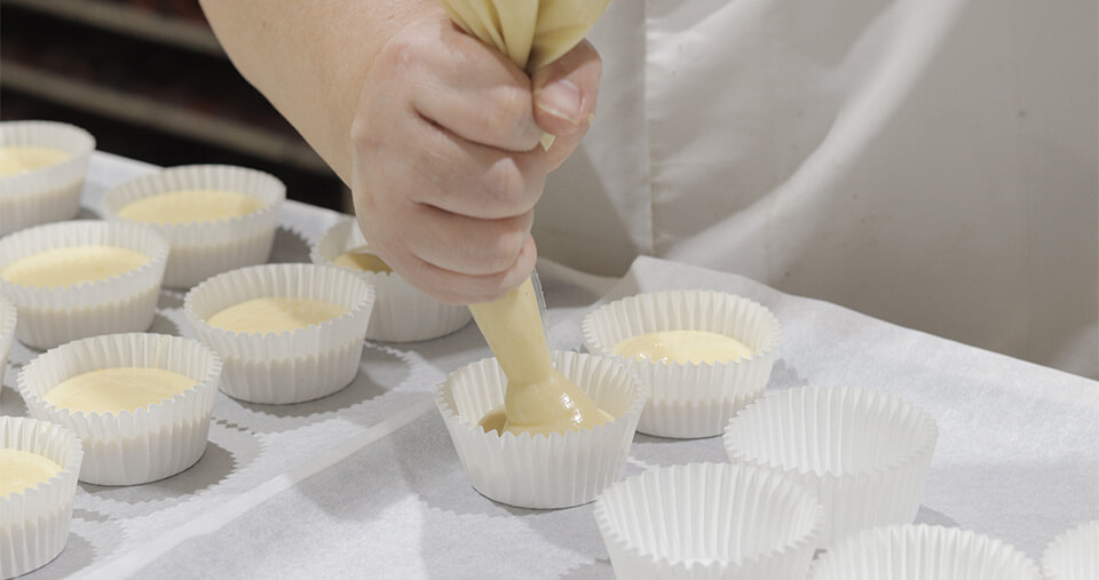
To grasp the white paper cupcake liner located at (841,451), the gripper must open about 3 inches.
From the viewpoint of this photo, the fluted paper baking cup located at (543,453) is 25 inches away.
